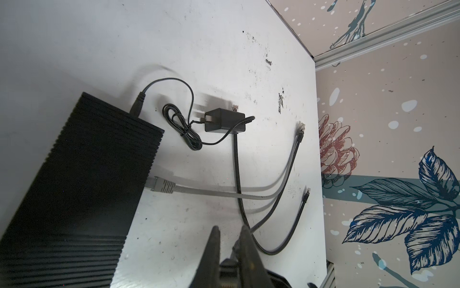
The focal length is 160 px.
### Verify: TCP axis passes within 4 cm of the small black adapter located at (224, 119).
Yes

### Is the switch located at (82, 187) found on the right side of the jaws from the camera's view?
No

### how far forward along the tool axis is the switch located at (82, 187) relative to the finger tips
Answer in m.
0.028 m or so.

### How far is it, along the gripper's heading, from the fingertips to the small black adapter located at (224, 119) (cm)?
13.5 cm more.

